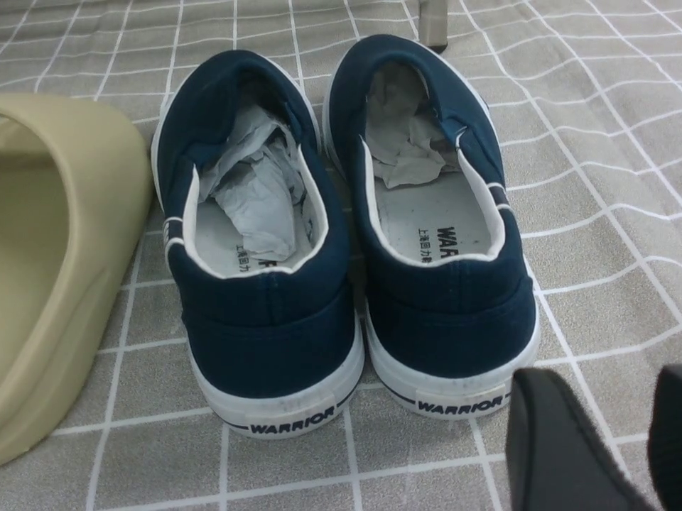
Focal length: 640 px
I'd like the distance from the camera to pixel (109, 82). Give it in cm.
roughly 51.5 centimeters

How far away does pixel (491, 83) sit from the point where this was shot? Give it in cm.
roughly 46.7 centimeters

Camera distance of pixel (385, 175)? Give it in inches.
roughly 12.7 inches

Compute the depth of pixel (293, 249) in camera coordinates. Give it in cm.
roughly 29.5 centimeters

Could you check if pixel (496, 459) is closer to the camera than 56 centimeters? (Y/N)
Y

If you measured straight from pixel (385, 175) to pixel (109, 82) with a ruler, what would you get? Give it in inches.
roughly 11.7 inches

